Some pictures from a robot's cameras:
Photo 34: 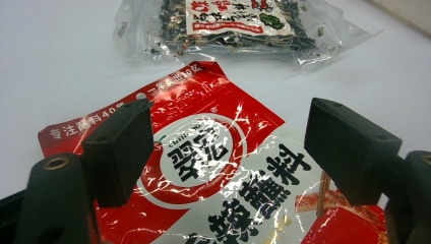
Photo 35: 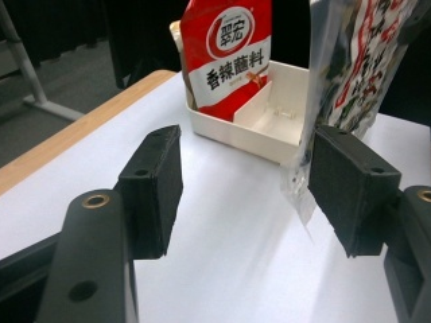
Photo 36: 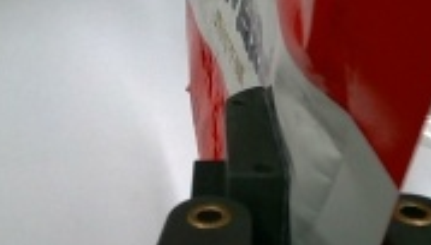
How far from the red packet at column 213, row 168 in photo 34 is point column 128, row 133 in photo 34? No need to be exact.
~8cm.
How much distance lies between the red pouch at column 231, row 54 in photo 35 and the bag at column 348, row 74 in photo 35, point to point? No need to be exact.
~26cm.
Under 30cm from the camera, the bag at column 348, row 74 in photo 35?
Yes.
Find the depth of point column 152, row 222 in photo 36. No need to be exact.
~25cm.
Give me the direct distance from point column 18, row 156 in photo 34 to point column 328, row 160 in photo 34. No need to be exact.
~19cm.
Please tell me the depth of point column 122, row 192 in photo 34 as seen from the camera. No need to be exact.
~8cm.
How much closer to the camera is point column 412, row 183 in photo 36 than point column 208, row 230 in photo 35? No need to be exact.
8cm.
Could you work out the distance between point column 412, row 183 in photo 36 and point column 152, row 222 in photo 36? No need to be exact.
~13cm.
